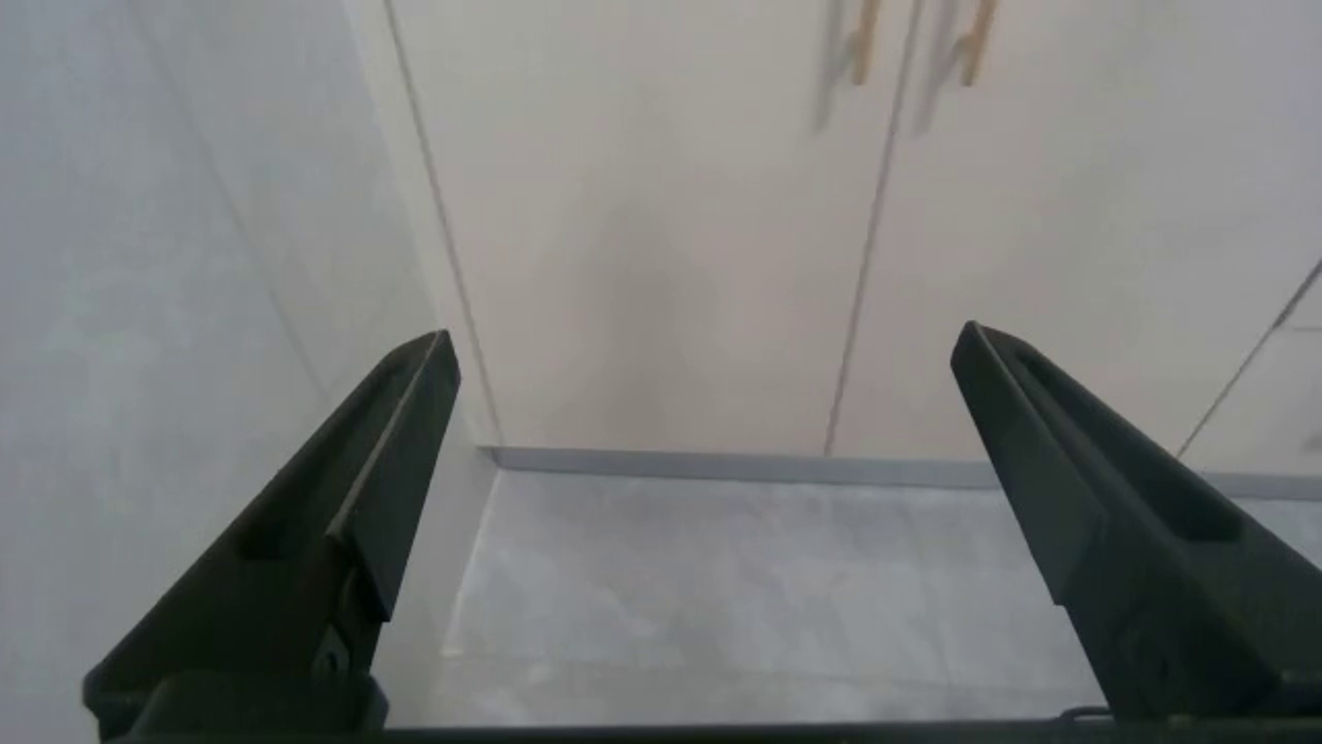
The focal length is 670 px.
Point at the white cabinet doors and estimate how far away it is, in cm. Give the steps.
Pixel: (662, 207)
Edge pixels: (453, 227), (868, 227)
Apparent size = 868 - 453 = 415 px
True size ~ 39.9 cm
Depth = focal length * true size / apparent size = 670 * 39.9 / 415 = 64.4 cm
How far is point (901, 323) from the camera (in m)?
0.689
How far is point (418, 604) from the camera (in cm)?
70.3
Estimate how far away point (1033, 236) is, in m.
0.613
